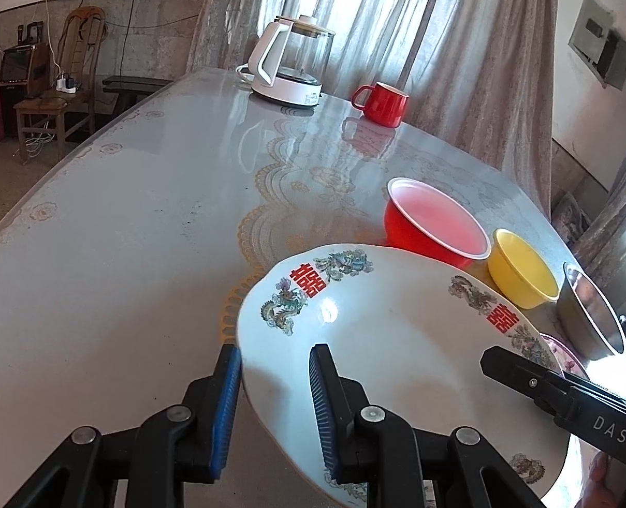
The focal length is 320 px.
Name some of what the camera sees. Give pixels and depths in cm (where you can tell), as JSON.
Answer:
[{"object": "red bowl", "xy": [432, 228]}, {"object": "round glass-topped table", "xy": [96, 243]}, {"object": "red mug", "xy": [382, 98], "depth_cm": 62.7}, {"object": "steel bowl", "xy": [589, 316]}, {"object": "yellow bowl", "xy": [522, 269]}]

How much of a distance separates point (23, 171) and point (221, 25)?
1.441 m

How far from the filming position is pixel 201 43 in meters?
1.422

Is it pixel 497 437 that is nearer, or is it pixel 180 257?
pixel 497 437

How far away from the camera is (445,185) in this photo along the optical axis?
0.514 m

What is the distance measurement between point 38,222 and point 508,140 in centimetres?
204.5

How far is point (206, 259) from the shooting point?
0.216 metres

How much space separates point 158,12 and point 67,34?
653 mm

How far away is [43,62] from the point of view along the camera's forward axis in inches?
49.19

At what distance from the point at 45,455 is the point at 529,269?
1.659ft

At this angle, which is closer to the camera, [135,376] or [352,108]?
[135,376]

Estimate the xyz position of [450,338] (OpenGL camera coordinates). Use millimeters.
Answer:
(91, -54, -189)

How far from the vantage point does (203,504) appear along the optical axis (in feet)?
0.345

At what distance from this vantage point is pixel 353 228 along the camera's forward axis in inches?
12.14

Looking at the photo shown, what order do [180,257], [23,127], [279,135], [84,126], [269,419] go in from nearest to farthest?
[269,419] → [180,257] → [279,135] → [23,127] → [84,126]

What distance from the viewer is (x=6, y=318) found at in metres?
0.122

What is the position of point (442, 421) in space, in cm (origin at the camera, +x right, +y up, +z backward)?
(7.5, -9.1, -14.9)

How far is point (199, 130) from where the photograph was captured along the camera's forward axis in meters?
0.370
